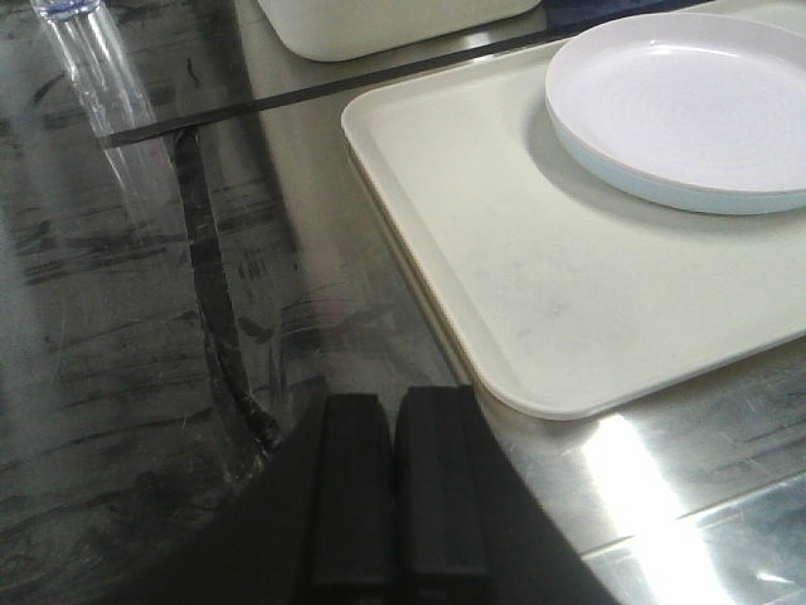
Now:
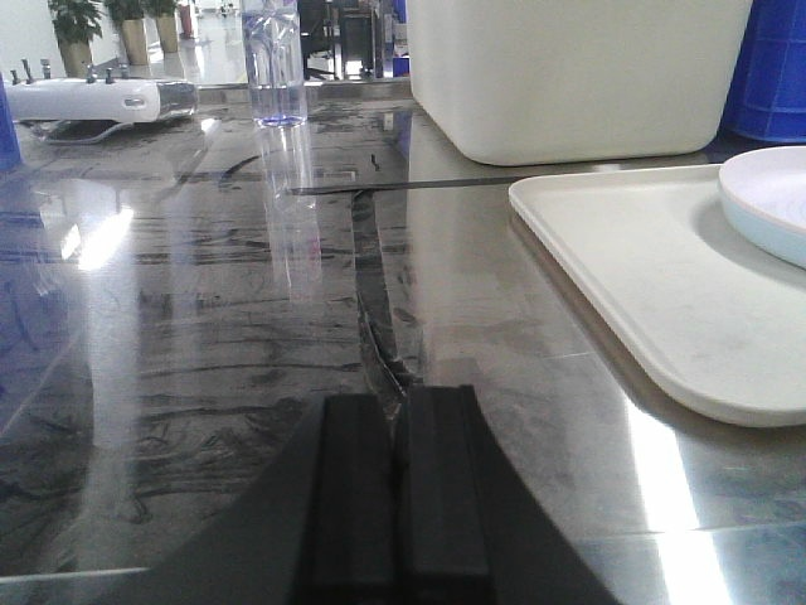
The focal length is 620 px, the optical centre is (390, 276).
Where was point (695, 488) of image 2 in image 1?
hidden
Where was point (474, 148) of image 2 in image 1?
[299, 45]
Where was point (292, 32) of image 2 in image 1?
out of view
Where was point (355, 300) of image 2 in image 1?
[197, 314]
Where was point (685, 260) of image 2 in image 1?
[515, 194]
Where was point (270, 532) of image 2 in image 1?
on the gripper
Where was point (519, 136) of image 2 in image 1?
[345, 32]
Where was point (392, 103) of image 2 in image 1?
out of view
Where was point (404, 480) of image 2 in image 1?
on the gripper
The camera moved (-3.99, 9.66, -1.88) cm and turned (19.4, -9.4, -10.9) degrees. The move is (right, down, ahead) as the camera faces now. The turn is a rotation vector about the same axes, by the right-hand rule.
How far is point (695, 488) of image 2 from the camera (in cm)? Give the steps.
In image 1: hidden, so can't triangulate
Estimated depth ~ 20.1 cm
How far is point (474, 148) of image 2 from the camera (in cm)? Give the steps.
In image 1: (299, 45)
Lens distortion: small
Corrected for the turn = (299, 45) rotated by (-19.4, 9.4, 10.9) degrees = (427, 262)
Parallax in y = 262 - 148 = 114 px
Pixels from centre = 262 - 276 = -14 px
Depth = (focal length * move down - pixels from centre * move ahead) / parallax = (620 * 9.66 - (-14) * (-1.88)) / 114 = (5989.2 - 26.32) / 114 = 5962.88 / 114 = 52.3 cm
